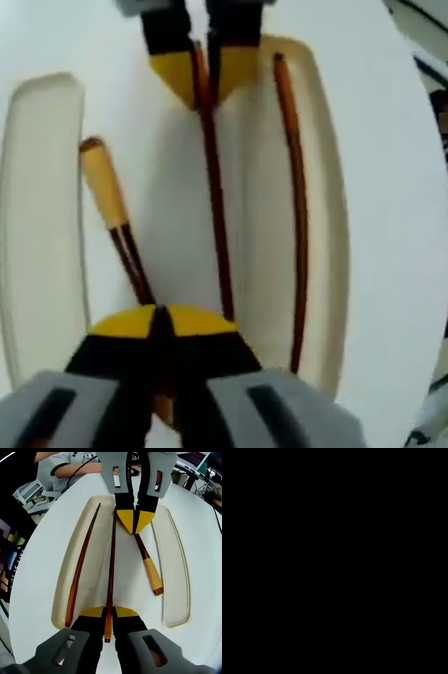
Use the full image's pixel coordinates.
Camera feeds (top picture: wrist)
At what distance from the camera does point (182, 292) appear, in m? around 0.135 m
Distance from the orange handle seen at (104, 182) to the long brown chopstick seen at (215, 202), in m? around 0.059 m
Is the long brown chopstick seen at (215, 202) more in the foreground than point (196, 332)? nope
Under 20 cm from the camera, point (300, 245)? yep
